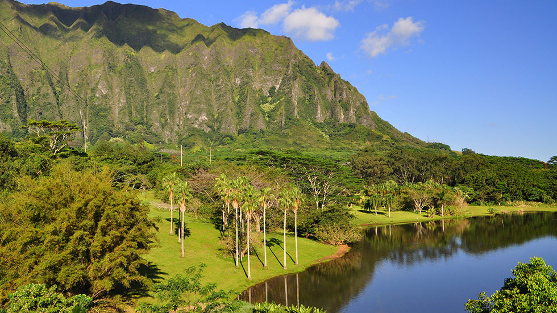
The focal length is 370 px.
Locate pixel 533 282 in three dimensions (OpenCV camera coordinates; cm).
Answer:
(1714, 847, 2498)

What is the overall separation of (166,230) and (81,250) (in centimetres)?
3343

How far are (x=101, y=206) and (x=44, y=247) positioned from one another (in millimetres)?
6060

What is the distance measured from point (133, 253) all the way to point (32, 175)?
44.4 meters

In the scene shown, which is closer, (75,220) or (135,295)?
(75,220)

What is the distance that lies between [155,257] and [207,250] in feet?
31.2

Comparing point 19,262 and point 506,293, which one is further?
point 19,262

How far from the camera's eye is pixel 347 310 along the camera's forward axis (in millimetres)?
42781

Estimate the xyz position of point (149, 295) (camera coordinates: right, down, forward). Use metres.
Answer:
(-14.46, 15.64, 41.81)

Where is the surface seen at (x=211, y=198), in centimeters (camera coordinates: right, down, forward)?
(-1359, 849, 7512)

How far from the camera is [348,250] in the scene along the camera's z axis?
72812 millimetres

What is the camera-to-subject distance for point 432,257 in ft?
225

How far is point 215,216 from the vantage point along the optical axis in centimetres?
7931

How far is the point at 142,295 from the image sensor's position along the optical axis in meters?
41.6

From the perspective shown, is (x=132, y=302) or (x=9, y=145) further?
(x=9, y=145)

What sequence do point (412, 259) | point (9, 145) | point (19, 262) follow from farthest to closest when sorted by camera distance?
point (9, 145) → point (412, 259) → point (19, 262)

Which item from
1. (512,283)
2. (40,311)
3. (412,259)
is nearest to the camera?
(40,311)

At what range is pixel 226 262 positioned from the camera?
57094 mm

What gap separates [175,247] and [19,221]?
26.2 meters

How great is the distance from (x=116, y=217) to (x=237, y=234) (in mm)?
24652

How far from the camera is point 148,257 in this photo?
53.2 meters

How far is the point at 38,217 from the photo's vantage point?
1396 inches

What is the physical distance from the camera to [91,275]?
114ft
